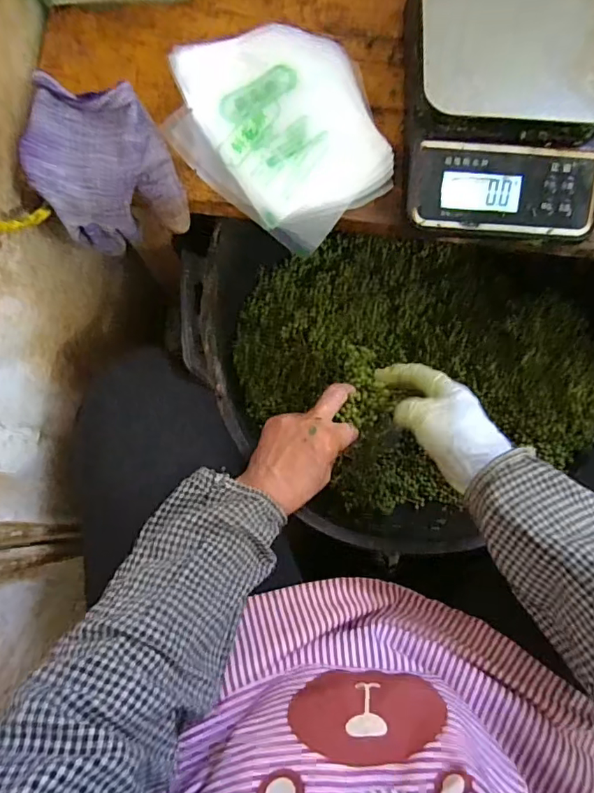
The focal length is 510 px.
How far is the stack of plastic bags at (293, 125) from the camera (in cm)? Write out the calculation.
Edge pixels: (171, 50), (324, 240)
Real size: about 19.0 cm
Size in pixels = sqrt((324 - 171)^2 + (240 - 50)^2) = 244 px
Depth = focal length * real size / size in pixels = 510 * 19.0 / 244 = 39.7 cm
